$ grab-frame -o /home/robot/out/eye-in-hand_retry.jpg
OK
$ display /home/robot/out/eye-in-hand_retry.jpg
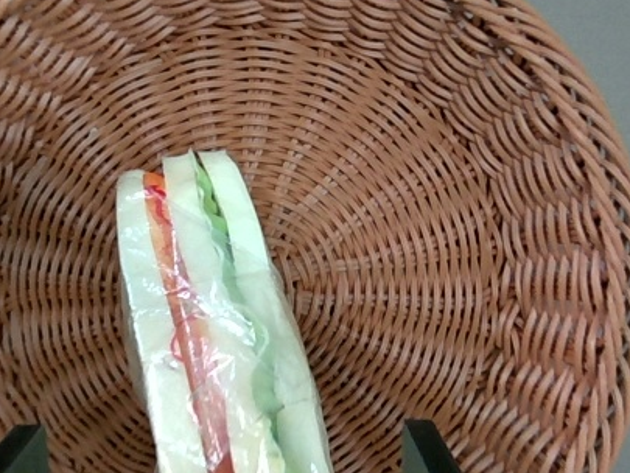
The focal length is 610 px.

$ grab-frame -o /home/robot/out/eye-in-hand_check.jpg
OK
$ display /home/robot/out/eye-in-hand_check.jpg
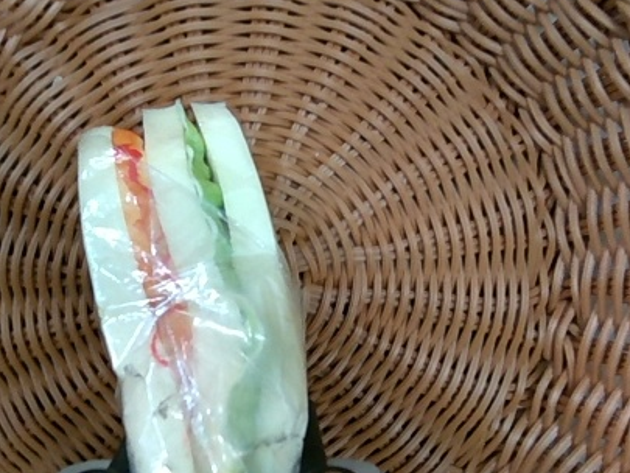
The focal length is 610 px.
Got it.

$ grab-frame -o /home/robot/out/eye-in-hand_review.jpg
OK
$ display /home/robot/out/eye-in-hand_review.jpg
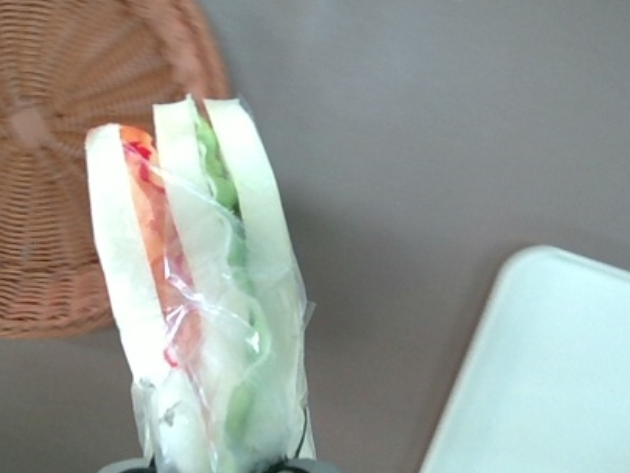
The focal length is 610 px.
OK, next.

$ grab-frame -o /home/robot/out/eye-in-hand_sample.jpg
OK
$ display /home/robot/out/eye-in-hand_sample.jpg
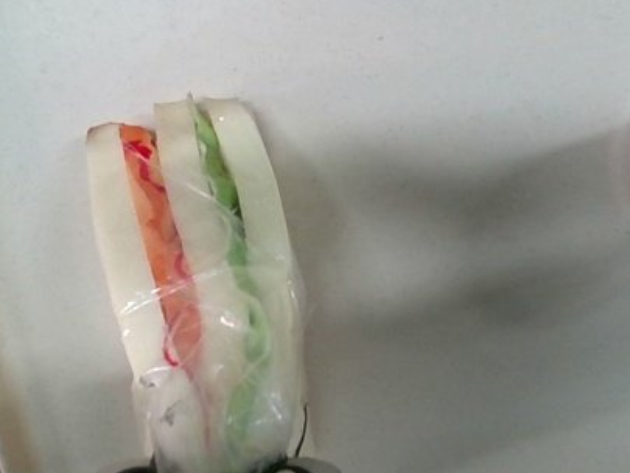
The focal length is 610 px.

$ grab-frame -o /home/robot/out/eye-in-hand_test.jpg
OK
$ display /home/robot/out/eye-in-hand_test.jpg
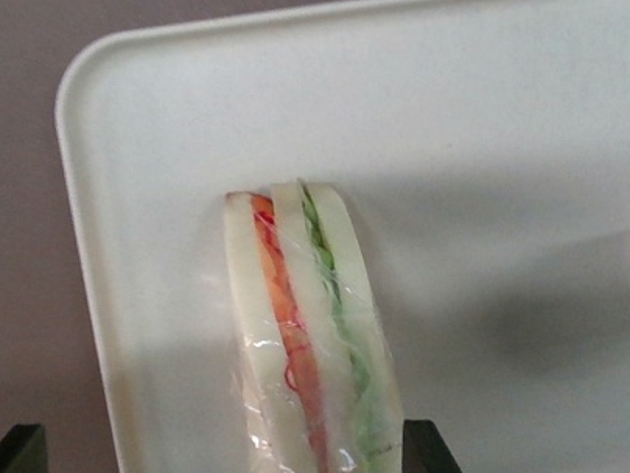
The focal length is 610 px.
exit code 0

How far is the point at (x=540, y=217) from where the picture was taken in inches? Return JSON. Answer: {"answer_in": 9.8}
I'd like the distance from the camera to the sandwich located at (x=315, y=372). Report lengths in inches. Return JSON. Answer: {"answer_in": 7.6}
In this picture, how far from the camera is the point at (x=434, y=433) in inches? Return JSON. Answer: {"answer_in": 5.5}
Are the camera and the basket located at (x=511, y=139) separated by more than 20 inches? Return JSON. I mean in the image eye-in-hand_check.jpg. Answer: {"answer": false}
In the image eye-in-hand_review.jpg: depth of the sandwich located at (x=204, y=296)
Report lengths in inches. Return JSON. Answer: {"answer_in": 5.4}
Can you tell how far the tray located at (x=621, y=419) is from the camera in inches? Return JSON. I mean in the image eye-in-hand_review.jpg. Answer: {"answer_in": 19.4}
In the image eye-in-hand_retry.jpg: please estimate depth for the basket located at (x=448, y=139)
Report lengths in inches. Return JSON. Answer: {"answer_in": 10.2}
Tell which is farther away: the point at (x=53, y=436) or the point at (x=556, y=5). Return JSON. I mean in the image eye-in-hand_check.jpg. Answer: {"answer": "point at (x=53, y=436)"}
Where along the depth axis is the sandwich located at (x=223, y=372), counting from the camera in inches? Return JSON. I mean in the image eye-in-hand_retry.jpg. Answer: {"answer_in": 7.0}
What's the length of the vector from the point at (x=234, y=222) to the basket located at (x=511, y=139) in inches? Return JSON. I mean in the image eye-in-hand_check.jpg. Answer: {"answer_in": 4.4}
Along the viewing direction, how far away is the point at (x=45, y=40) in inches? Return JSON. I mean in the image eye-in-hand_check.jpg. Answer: {"answer_in": 7.7}
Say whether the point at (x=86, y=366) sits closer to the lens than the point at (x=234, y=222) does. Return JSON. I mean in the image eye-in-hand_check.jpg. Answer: {"answer": false}
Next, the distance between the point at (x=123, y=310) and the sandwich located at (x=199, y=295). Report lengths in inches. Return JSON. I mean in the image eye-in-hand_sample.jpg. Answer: {"answer_in": 0.8}
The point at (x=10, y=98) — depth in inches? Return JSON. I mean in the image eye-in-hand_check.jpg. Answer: {"answer_in": 7.7}
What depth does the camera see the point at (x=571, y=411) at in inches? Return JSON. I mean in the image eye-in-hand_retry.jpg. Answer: {"answer_in": 9.3}
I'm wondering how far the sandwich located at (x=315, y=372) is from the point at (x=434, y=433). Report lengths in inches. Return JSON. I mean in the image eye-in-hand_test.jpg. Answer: {"answer_in": 2.4}
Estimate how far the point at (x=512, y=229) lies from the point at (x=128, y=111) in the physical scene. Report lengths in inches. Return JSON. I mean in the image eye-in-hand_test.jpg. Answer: {"answer_in": 6.4}
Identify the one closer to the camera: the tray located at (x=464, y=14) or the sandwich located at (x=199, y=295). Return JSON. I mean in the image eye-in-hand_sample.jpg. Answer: {"answer": "sandwich"}
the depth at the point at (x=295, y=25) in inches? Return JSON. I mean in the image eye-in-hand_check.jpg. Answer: {"answer_in": 8.0}
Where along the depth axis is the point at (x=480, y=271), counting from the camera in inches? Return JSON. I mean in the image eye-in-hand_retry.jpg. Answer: {"answer_in": 10.5}
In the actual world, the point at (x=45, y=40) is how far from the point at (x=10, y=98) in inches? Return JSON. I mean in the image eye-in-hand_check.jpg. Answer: {"answer_in": 0.9}
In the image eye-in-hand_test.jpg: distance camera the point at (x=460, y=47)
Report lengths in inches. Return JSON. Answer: {"answer_in": 9.2}
